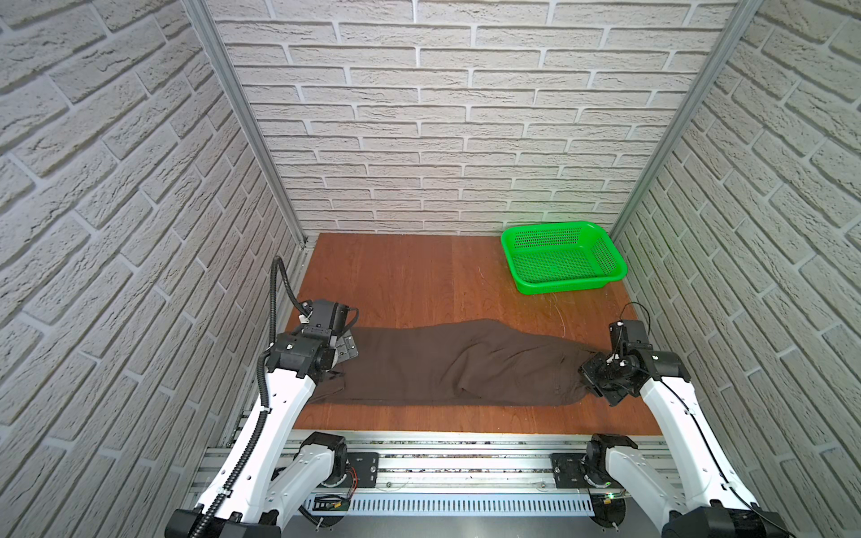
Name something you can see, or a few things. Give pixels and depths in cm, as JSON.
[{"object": "green plastic basket", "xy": [558, 256], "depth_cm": 119.9}]
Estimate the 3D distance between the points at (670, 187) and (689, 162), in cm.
8.9
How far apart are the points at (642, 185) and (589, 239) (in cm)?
23.5
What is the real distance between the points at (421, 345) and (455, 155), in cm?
59.6
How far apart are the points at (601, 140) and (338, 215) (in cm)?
91.7
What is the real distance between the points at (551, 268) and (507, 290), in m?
0.19
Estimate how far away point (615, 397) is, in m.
0.70
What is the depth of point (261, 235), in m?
1.00
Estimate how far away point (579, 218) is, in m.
1.22
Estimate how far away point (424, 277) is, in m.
1.13
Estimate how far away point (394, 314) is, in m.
1.04
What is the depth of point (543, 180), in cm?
109.2
